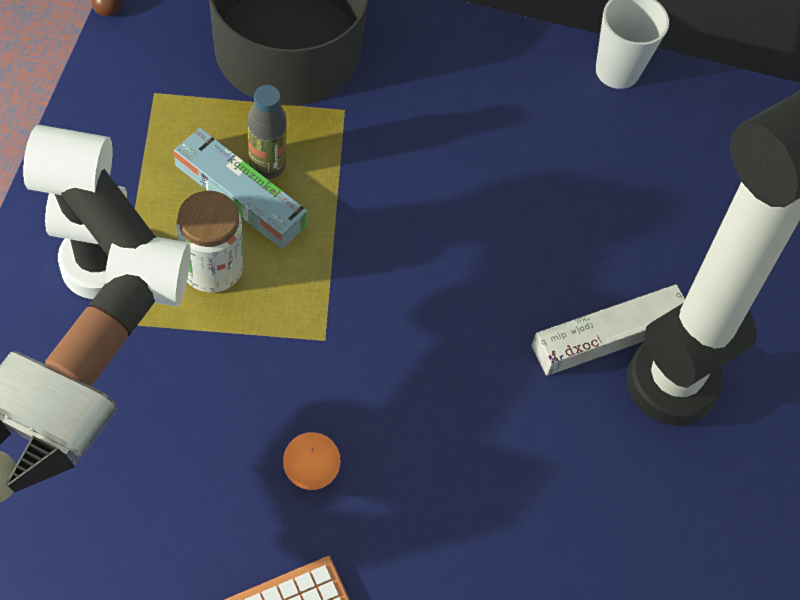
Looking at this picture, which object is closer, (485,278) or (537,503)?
(537,503)

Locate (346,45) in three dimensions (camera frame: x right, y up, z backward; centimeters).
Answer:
(-6.7, 31.8, -172.5)

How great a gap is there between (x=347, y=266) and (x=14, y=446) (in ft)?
1.448

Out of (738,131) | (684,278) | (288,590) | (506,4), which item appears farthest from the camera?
(506,4)

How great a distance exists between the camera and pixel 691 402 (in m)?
1.588

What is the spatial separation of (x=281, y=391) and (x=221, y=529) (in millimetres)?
177

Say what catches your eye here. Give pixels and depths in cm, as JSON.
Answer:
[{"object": "box", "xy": [242, 187], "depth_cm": 167.7}]

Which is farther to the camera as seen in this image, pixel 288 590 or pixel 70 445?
pixel 288 590

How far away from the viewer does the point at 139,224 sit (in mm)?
1418

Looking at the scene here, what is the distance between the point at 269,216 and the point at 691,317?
1.709ft

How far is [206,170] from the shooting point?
5.525ft

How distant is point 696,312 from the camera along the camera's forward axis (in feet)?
4.736

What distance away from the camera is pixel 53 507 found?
150.4 centimetres

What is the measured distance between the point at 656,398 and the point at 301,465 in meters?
0.418

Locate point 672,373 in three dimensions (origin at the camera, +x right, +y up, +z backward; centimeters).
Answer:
(30.1, -8.1, -152.2)

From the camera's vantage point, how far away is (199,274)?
1603 millimetres

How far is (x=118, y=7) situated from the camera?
180.9 centimetres

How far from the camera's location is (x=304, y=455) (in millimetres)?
1496
